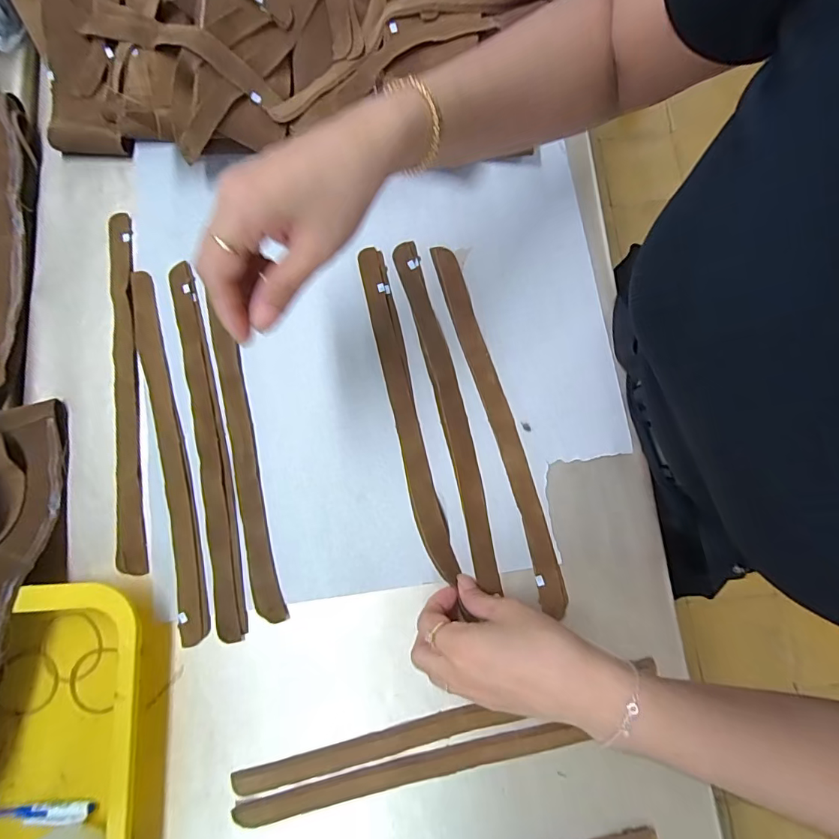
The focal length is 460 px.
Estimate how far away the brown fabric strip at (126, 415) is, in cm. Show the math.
Edge pixels: (124, 214), (131, 575)
True size: about 31.4 cm
Size in pixels = sqrt((131 - 124)^2 + (575 - 214)^2) = 361 px
Depth = focal length * true size / size in pixels = 460 * 31.4 / 361 = 40.0 cm
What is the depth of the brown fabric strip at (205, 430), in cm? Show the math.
Edge pixels: (183, 262), (237, 642)
True size: about 32.4 cm
Size in pixels = sqrt((237 - 183)^2 + (642 - 262)^2) = 384 px
Depth = focal length * true size / size in pixels = 460 * 32.4 / 384 = 38.8 cm
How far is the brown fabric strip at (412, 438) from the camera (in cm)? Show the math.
Edge pixels: (365, 249), (446, 582)
True size: about 28.9 cm
Size in pixels = sqrt((446 - 365)^2 + (582 - 249)^2) = 343 px
Depth = focal length * true size / size in pixels = 460 * 28.9 / 343 = 38.8 cm
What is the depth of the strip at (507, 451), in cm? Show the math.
Edge pixels: (444, 248), (561, 617)
True size: about 32.5 cm
Size in pixels = sqrt((561 - 444)^2 + (617 - 248)^2) = 387 px
Depth = focal length * true size / size in pixels = 460 * 32.5 / 387 = 38.6 cm
